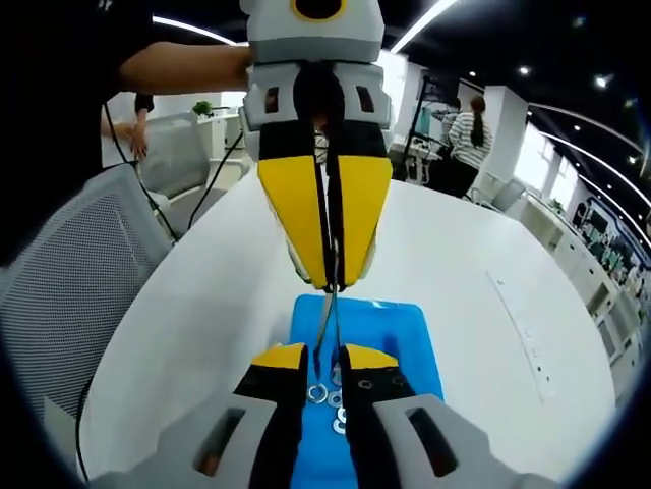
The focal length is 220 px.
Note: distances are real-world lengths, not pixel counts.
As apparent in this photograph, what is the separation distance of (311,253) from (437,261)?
353 millimetres

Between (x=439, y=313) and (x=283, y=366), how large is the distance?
0.823 ft

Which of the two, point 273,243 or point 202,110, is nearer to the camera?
point 273,243

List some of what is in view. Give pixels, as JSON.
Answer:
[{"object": "tweezers", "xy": [326, 315]}]

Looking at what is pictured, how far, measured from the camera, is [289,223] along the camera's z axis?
0.07 m

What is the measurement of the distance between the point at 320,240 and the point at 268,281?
0.21 metres

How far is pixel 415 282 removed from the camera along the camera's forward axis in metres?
0.30

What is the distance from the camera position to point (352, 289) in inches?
10.78

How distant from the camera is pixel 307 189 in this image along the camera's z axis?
7.0 cm

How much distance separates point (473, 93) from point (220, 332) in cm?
497.8

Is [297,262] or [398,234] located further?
[398,234]

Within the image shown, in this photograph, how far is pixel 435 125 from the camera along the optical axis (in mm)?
1459

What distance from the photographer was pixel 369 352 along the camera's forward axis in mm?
94

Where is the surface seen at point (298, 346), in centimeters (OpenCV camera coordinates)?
(-1.4, 4.9, 10.1)

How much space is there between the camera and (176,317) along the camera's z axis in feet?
0.63

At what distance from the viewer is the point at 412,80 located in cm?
294.6

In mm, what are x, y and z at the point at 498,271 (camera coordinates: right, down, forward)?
(379, 48, 362)

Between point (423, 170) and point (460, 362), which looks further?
point (423, 170)
